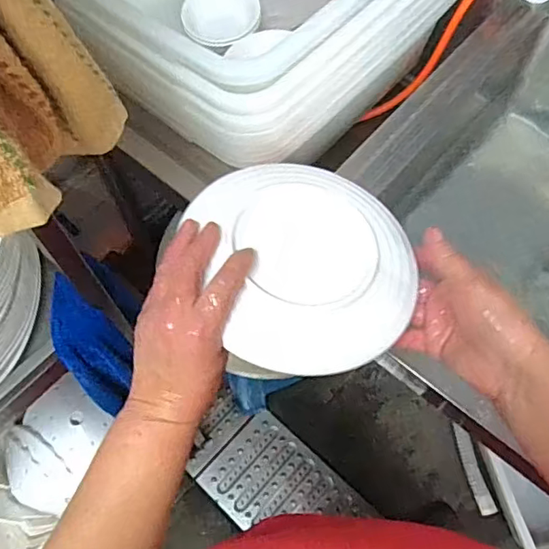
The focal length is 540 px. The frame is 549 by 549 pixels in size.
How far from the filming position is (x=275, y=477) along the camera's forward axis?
4.204 ft

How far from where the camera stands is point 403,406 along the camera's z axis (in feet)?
4.36

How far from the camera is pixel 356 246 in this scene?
446 millimetres

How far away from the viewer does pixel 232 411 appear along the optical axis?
4.421 ft

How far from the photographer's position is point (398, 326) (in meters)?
0.43

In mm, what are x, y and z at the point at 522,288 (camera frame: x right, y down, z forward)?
(387, 23, 860)

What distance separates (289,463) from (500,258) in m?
0.71

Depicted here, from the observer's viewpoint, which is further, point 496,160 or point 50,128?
point 496,160

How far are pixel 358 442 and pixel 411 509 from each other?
187mm

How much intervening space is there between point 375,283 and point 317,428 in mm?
964

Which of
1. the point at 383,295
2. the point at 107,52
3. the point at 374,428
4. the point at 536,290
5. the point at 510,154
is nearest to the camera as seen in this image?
the point at 383,295

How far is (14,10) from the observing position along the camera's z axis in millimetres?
336

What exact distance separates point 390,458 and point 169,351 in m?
1.06

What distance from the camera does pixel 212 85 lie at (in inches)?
25.23

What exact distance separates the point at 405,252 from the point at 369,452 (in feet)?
3.19

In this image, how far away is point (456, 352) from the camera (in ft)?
1.38

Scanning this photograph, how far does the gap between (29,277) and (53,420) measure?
1.624 feet

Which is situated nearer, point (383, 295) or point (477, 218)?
point (383, 295)

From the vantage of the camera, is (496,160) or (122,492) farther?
(496,160)

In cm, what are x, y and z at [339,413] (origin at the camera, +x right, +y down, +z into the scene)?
(15.9, 34.4, 133.9)

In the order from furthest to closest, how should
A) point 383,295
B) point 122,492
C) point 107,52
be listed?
point 107,52, point 383,295, point 122,492

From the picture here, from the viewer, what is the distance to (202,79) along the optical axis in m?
0.63

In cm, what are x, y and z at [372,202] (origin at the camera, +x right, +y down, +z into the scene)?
(8.5, -6.3, 47.7)
